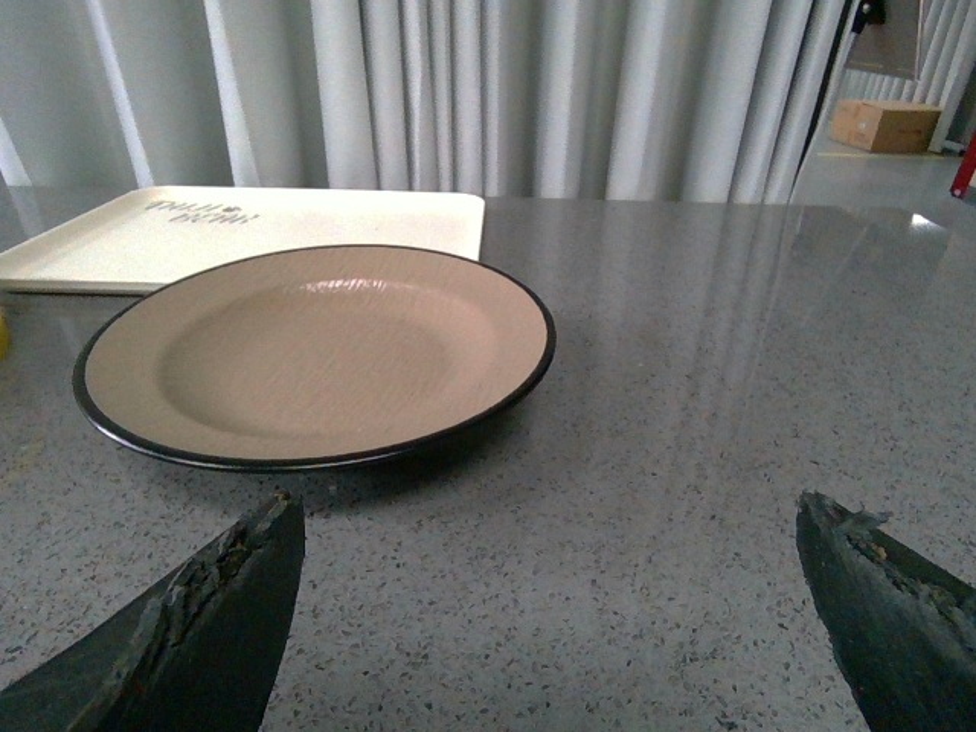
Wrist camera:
In the gripper's forward direction, the gap from the tips to the plate at pixel [324, 357] measures 21.8 centimetres.
The arm's lateral step to align the jaws with the plate at pixel [324, 357] is 9.9 centimetres to the left.
